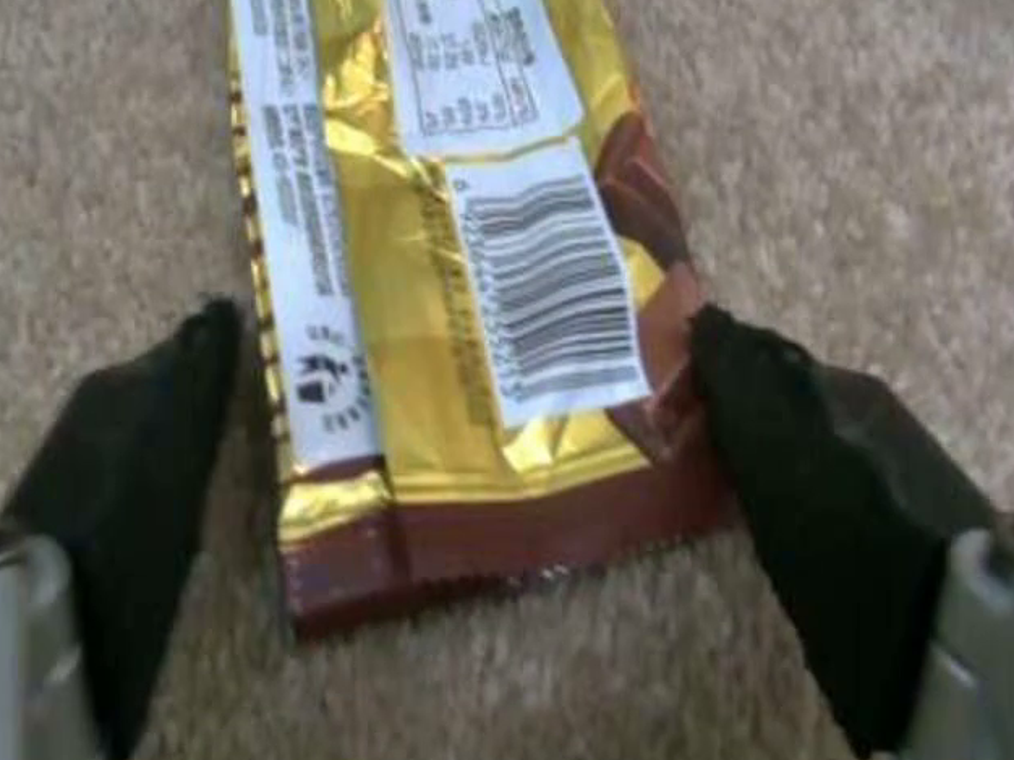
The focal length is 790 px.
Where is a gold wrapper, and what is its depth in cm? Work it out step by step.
Location: (438, 177)
Opposite edges: (241, 207), (660, 161)
Span in pixels = √((660 - 241)² + (207 - 161)²) = 422 px
Physical span ≈ 7.3 cm
Distance from the camera = focal length · physical span / span in pixels = 790 · 7.3 / 422 = 13.7 cm
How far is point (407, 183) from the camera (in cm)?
13.3
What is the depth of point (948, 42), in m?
0.165
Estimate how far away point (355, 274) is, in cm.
12.5
